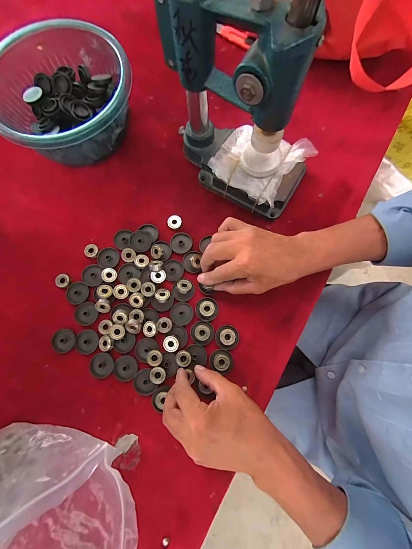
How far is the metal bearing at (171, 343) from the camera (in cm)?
33.0
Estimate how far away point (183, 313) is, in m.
0.342
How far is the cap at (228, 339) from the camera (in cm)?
33.2
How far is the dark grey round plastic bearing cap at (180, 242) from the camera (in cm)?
36.7
